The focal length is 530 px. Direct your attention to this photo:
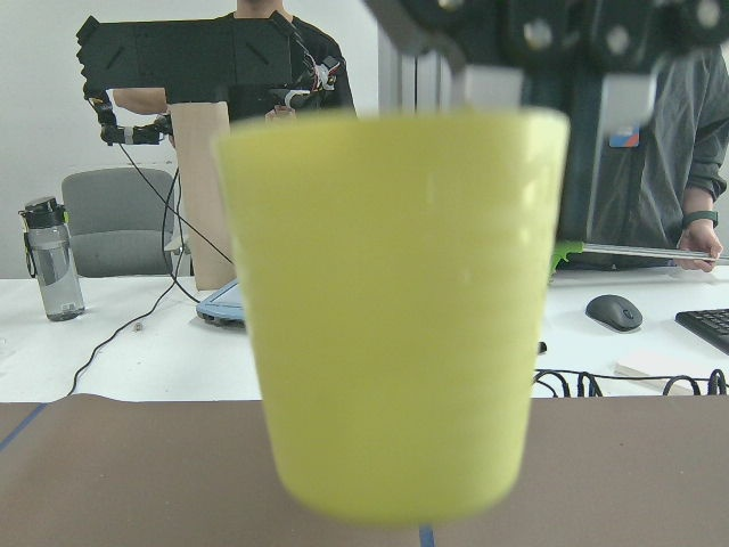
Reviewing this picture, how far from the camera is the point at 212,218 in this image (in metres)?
1.13

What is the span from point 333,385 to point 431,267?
0.142 feet

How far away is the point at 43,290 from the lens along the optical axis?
101.6 cm

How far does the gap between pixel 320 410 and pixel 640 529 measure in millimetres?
359

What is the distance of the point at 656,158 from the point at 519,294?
3.931ft

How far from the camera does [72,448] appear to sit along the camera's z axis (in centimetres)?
50.5

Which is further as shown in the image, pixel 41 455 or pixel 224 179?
pixel 41 455

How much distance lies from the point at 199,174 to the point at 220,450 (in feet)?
2.43

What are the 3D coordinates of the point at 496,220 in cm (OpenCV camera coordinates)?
(3.3, -1.4, 13.4)

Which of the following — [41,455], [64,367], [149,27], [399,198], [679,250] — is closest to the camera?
[399,198]

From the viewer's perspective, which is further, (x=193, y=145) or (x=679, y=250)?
(x=679, y=250)

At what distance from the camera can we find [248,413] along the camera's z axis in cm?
55.1

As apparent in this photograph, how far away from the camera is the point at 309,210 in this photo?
131 mm

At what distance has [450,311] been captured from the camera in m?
0.14

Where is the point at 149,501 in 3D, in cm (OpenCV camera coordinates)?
(-17.8, 18.6, 43.6)

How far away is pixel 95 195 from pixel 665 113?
1.96 m

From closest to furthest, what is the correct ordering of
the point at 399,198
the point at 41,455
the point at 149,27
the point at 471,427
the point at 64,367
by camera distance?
the point at 399,198 < the point at 471,427 < the point at 41,455 < the point at 64,367 < the point at 149,27

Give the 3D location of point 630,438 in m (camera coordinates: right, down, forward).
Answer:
(0.248, 0.151, 0.495)

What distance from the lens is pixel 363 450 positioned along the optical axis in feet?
0.50

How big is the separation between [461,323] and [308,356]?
43 millimetres

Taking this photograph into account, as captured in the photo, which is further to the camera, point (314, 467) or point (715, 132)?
point (715, 132)

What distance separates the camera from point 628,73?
16.6cm

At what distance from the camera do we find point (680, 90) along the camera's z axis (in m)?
1.14
